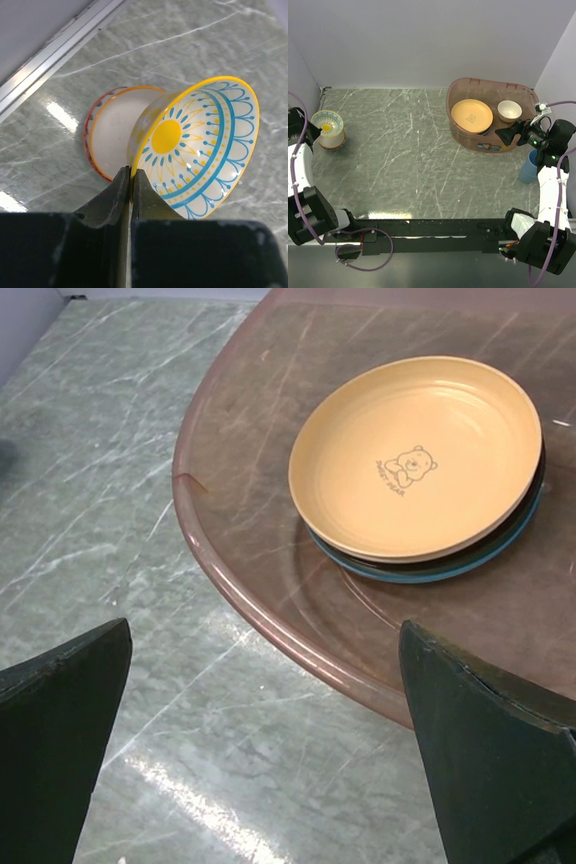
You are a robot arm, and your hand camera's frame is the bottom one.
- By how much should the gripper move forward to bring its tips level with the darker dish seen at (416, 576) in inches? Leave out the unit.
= 6
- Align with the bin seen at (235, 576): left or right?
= left
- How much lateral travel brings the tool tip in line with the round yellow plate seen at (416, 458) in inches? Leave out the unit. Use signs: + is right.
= +5
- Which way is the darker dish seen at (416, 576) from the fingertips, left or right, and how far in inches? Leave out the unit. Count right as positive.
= +4
